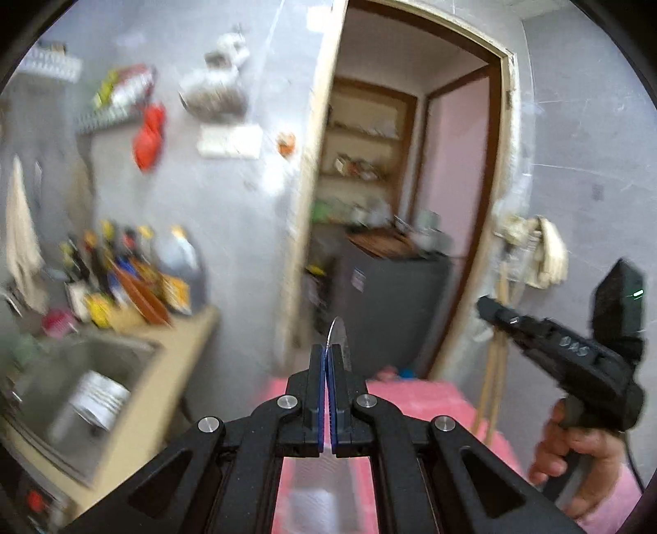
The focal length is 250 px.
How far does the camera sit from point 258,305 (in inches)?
30.74

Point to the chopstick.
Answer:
[493, 370]

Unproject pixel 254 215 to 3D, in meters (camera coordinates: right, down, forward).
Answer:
(-0.196, -0.198, 0.672)

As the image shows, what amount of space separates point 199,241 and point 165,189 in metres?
0.198

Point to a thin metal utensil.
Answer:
[339, 335]

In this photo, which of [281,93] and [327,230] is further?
[327,230]

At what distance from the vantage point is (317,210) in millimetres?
1827

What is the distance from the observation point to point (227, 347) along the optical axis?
824 mm

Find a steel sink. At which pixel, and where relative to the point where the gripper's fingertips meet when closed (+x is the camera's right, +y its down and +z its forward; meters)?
(136, 353), offset (-0.463, 0.130, 0.349)

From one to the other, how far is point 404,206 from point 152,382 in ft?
6.481

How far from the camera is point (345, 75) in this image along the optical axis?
4.804 ft

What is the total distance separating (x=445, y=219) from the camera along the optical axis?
1.391 meters

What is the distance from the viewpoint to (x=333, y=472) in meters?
0.296

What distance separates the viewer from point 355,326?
132.9cm

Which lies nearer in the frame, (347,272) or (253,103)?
(253,103)

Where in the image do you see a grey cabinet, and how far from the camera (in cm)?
(390,296), 125.2 cm

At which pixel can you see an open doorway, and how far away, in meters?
[411,206], 1.842 meters

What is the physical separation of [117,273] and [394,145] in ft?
6.934

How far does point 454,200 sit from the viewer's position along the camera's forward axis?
1281 millimetres

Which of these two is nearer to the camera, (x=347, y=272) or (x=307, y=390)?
(x=307, y=390)

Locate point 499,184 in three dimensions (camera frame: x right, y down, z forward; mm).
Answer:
(659, -384, 728)

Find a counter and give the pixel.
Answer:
(181, 349)

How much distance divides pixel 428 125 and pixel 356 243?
117.7cm
